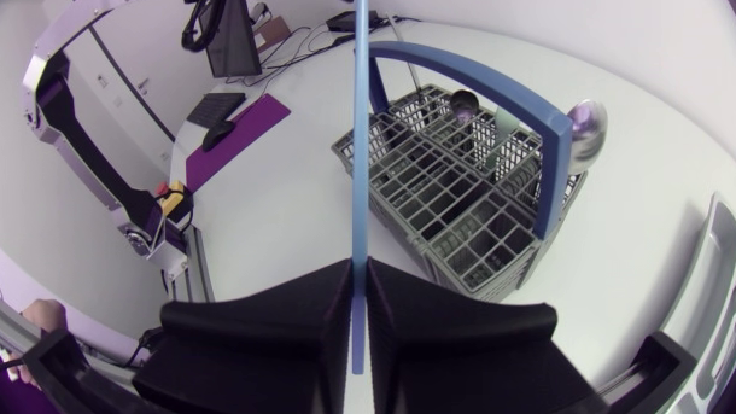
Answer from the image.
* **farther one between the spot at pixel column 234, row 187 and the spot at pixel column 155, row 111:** the spot at pixel column 155, row 111
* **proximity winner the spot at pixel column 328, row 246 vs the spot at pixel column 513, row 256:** the spot at pixel column 513, row 256
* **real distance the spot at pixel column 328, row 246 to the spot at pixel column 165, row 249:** 0.285 m
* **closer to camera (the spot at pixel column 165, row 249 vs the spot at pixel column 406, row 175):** the spot at pixel column 406, row 175
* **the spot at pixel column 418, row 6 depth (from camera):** 0.741 m
